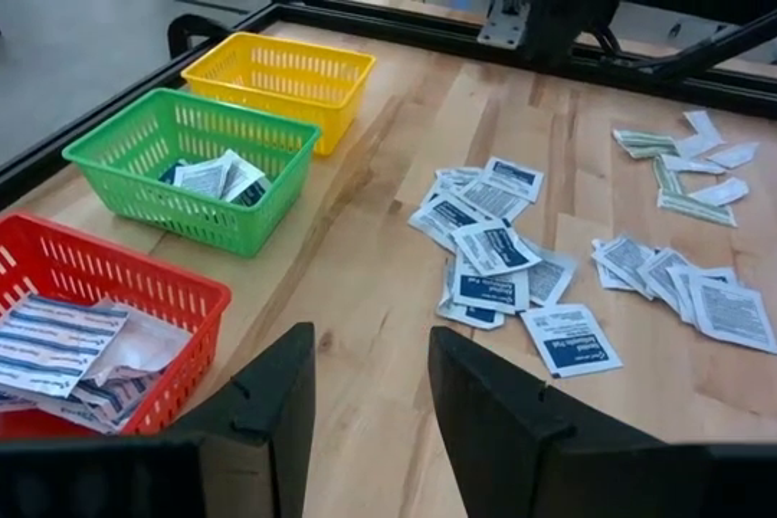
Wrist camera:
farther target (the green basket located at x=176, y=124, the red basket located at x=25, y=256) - The green basket
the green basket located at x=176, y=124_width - 15.8 cm
